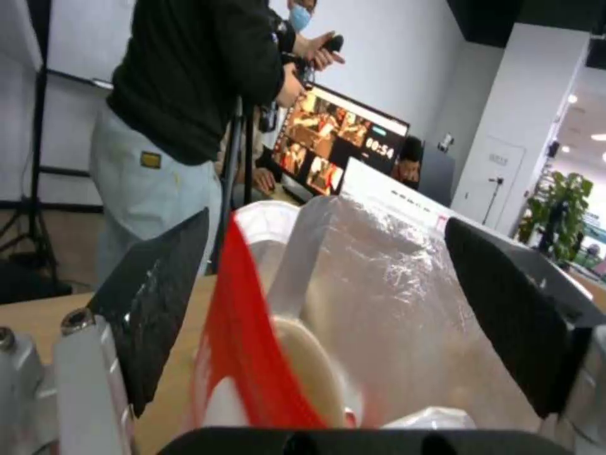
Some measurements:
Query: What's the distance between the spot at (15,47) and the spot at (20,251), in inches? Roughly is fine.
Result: approx. 41 in
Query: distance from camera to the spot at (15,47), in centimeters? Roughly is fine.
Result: approx. 109 cm
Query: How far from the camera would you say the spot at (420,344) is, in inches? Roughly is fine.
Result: approx. 15 in
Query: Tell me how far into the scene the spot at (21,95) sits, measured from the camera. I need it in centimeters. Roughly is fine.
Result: approx. 207 cm
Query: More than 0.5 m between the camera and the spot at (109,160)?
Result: yes
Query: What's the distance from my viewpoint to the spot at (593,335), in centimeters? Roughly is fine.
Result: approx. 7 cm
